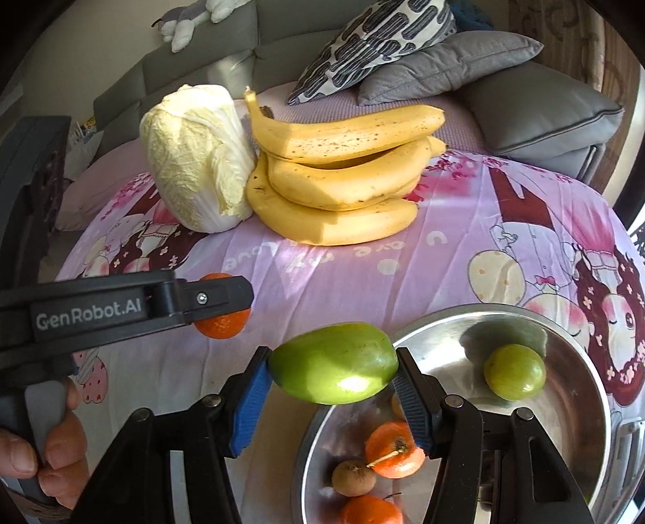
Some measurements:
Prompt: How big is the depth gap between the brown fruit near column 353, row 477 and point column 447, row 439?
Response: 5.0 centimetres.

Prompt: What is the depth value of the small green fruit near column 514, row 371?
Response: 11.5 centimetres.

Prompt: What is the depth value of the cabbage near column 196, row 158?
Response: 18.1 centimetres.

Prompt: Distance from camera to point column 461, row 325: does it exceed 10 centimetres? (Y/N)
Response: Y.

Prompt: Is distance camera to point column 289, row 138 smaller than 40 centimetres? (Y/N)
Response: Y.

Prompt: Work out how far point column 162, row 436 is from the small green fruit near column 514, row 371.
Response: 18.5 centimetres.

Prompt: Compared to point column 503, row 417, how much farther from the lens is point column 511, row 128?
Response: 22.2 centimetres.

Prompt: How much distance lies between the brown fruit near column 353, row 477 and point column 503, row 417, point to point?
Response: 9.7 centimetres.

